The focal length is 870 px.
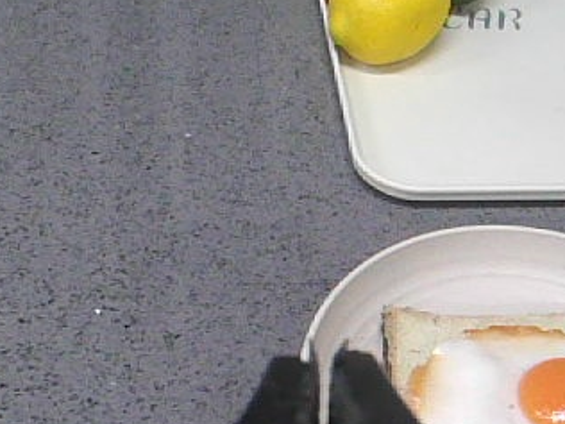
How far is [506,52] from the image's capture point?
0.567 metres

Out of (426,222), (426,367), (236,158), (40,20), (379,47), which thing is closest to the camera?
(426,367)

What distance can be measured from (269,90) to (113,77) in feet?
0.301

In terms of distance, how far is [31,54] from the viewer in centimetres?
53.4

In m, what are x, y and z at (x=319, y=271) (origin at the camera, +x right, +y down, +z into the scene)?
(0.017, 0.028, 0.414)

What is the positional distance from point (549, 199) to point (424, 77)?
121mm

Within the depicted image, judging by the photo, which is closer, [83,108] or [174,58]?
[83,108]

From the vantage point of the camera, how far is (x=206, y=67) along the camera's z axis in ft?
1.759

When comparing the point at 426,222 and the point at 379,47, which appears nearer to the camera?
the point at 426,222

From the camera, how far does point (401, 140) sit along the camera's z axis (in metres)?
0.490

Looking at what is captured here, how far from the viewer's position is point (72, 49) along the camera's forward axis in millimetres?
542

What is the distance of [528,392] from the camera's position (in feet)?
1.098

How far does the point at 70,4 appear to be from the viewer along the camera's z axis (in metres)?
0.582

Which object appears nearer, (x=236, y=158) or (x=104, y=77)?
(x=236, y=158)

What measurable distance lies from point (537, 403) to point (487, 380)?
0.066ft

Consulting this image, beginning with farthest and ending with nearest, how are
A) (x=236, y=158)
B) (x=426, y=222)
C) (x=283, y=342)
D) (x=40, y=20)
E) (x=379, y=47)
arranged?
1. (x=40, y=20)
2. (x=379, y=47)
3. (x=236, y=158)
4. (x=426, y=222)
5. (x=283, y=342)

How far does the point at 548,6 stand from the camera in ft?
2.027

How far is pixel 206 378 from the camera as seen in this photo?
0.364 m

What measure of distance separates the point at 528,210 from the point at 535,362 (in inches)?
5.09

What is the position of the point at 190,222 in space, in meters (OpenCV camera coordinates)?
(-0.045, 0.005, 0.433)

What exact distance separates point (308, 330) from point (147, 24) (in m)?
0.270

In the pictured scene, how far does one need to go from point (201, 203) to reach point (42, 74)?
0.480 ft

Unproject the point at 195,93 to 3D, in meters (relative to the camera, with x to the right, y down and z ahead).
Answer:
(-0.051, -0.069, 0.514)
